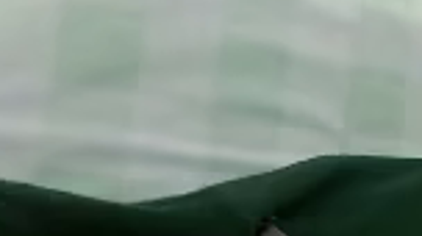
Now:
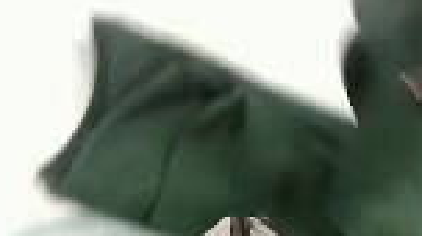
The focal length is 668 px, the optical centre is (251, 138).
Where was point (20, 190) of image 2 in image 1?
out of view
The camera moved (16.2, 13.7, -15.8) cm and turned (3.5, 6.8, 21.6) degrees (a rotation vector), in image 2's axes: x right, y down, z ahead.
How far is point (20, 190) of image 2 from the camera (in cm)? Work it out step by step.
Same point in image 1: out of view, so can't triangulate
Depth ~ 47.1 cm
